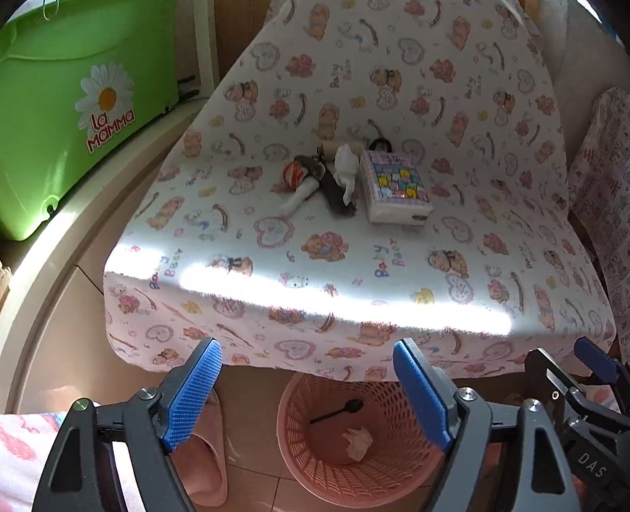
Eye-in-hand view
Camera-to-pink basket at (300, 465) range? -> 260 mm
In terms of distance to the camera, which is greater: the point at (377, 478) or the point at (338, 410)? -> The point at (338, 410)
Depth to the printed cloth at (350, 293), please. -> 168 mm
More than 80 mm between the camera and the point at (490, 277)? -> Yes
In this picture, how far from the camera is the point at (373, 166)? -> 218 mm
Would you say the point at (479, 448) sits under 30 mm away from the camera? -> No
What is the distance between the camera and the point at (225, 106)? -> 248 mm
